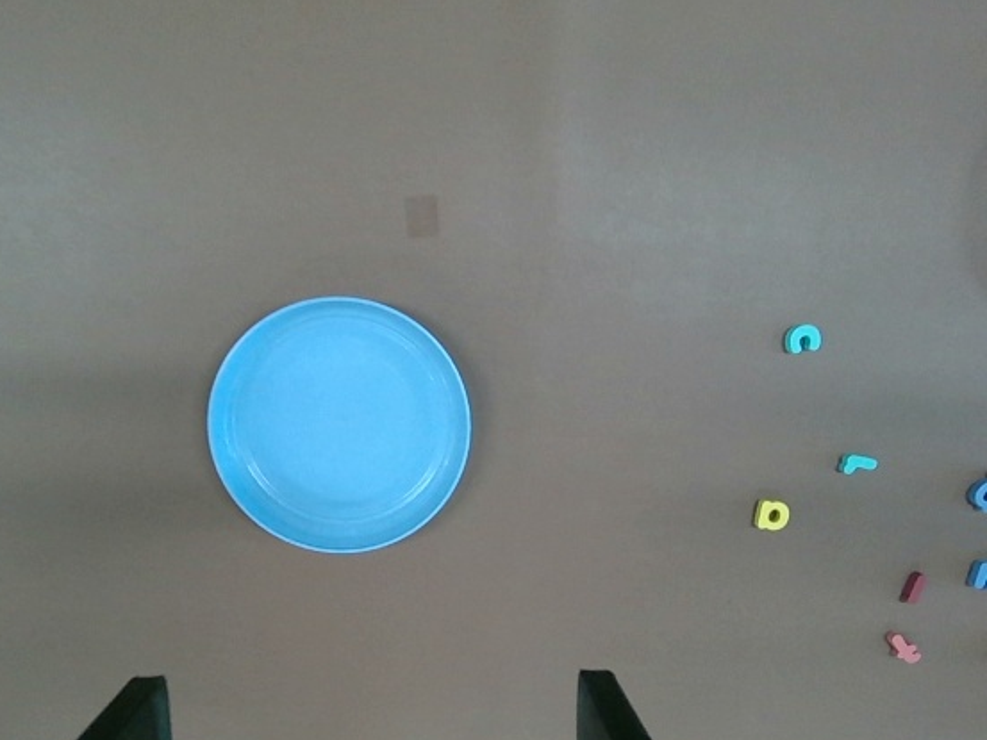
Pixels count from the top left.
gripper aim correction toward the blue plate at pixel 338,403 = left by 5.5 centimeters, up by 4.8 centimeters
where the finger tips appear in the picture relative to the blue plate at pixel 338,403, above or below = below
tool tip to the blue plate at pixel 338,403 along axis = 38.1 centimeters
